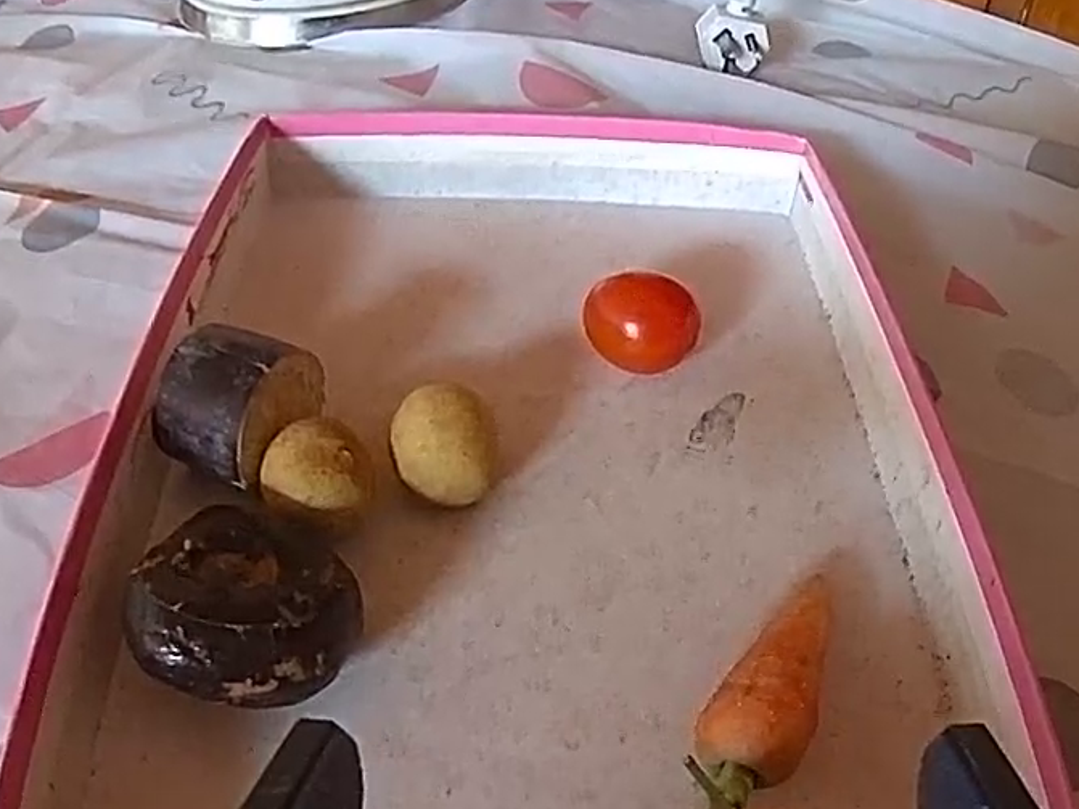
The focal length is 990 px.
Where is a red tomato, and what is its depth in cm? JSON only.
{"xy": [640, 320], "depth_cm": 25.6}
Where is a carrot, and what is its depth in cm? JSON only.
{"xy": [756, 727], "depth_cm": 17.9}
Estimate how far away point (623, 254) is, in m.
0.31
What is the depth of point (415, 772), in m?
0.18
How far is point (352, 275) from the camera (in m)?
0.29
